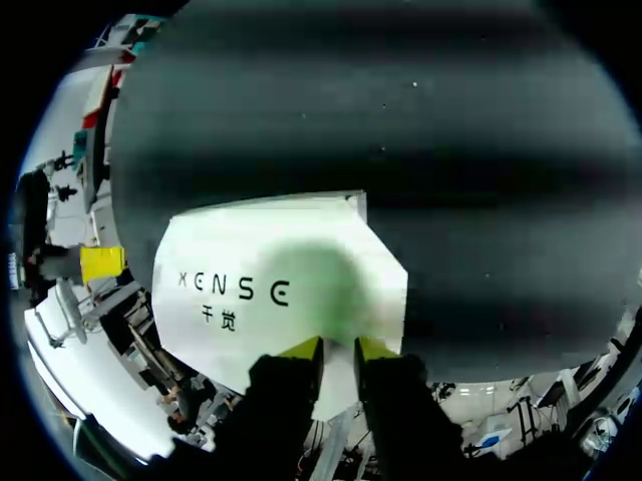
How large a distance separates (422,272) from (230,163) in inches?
7.96

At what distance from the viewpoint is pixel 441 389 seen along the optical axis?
110.4 cm

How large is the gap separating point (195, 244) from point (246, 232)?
0.06m

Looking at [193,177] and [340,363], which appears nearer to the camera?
[340,363]

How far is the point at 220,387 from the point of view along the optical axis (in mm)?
2073

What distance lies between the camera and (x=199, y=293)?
0.471ft

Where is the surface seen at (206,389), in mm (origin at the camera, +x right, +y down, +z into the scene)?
(-1604, 1660, 1859)

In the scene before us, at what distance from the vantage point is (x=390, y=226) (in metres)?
0.15

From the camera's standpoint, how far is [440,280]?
15.5 cm

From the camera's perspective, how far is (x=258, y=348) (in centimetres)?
12.3

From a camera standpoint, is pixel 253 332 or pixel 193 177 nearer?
pixel 253 332

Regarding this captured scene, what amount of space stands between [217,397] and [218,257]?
3330 mm

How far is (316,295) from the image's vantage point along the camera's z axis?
0.394 feet

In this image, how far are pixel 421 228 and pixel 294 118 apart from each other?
13.3cm

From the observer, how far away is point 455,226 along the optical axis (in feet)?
0.45

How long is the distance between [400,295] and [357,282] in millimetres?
26

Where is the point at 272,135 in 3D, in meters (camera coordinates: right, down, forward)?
(-0.053, -0.102, 0.152)

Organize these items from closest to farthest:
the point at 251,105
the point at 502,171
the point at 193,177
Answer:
the point at 502,171
the point at 251,105
the point at 193,177

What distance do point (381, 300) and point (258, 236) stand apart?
87 millimetres

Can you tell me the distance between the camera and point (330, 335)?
11.7 cm

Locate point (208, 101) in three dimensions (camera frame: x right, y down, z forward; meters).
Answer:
(-0.140, -0.171, 0.153)

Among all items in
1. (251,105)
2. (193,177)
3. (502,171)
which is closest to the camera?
(502,171)
